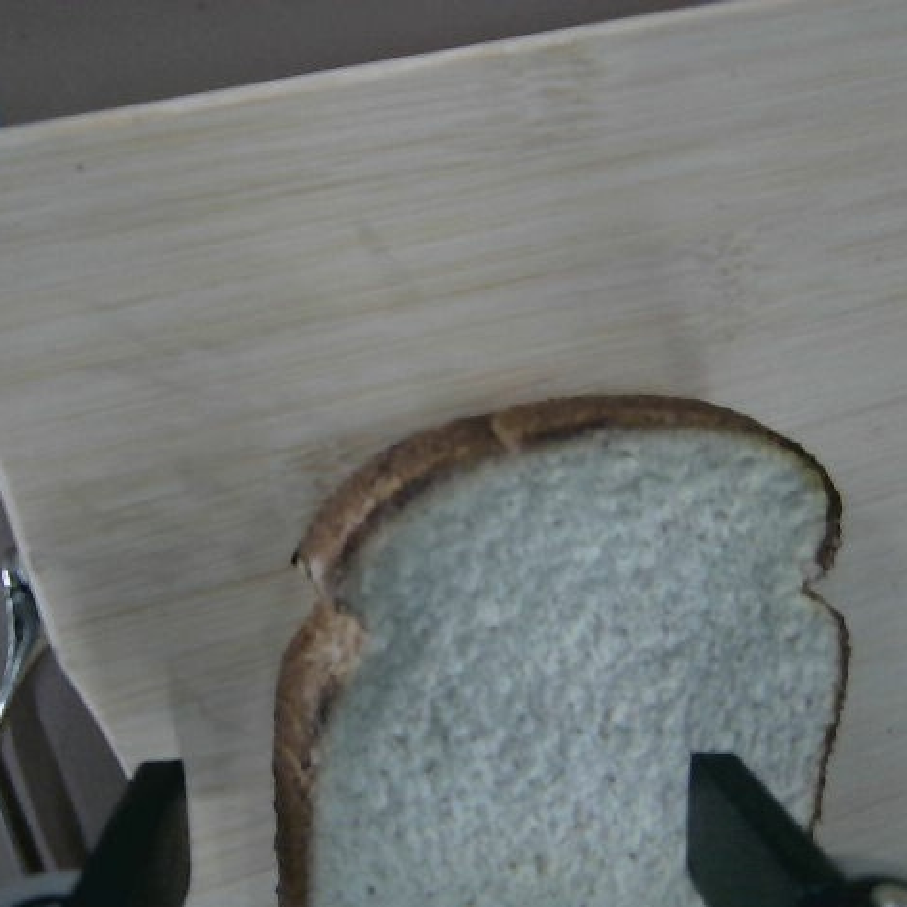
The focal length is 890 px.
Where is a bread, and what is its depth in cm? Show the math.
Pixel: (564, 599)
Edges: (284, 658), (846, 658)
Apparent span = 846 − 284 = 562 px
Physical span ≈ 10.2 cm
Depth = focal length × physical span ÷ apparent span = 890 × 10.2 ÷ 562 = 16.2 cm
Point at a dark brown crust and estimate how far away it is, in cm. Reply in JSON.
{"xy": [326, 651], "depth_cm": 14.4}
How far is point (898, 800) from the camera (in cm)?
19.9
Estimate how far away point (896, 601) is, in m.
0.181
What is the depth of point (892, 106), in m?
0.149
